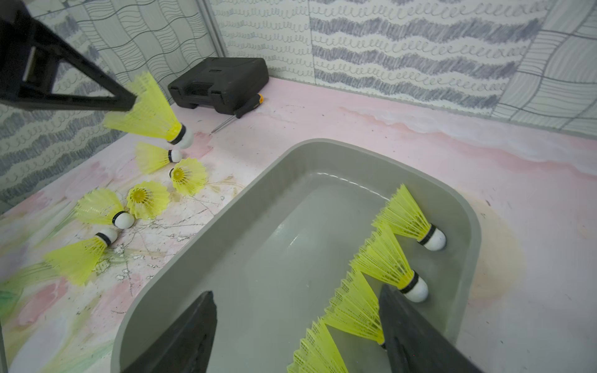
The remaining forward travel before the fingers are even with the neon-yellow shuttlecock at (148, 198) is 26.3 centimetres.
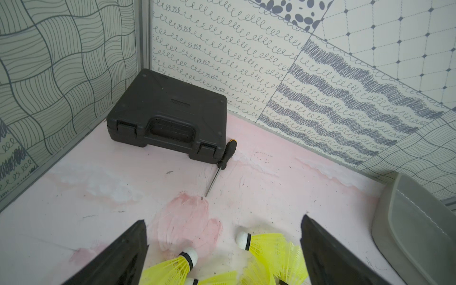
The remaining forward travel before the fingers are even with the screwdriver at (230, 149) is 27.9 centimetres.
